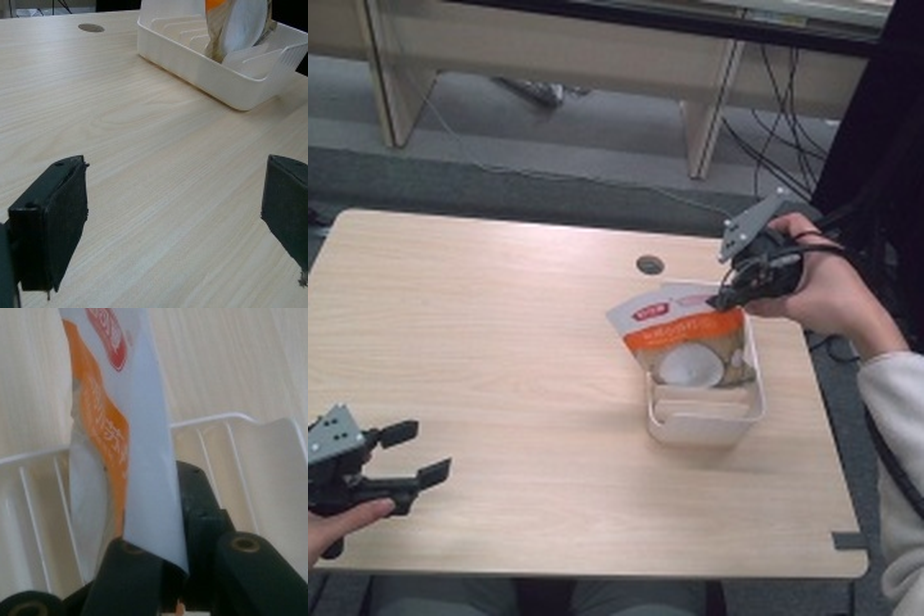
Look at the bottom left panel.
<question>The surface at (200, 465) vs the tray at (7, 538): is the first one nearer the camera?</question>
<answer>No</answer>
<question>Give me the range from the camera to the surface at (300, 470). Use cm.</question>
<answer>Approx. 25.5 centimeters</answer>
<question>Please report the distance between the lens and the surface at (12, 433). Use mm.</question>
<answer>Approx. 288 millimeters</answer>
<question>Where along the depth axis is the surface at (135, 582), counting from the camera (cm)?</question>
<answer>Approx. 6.4 centimeters</answer>
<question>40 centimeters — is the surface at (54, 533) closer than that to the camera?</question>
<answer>Yes</answer>
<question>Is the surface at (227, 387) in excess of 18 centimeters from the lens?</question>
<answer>Yes</answer>
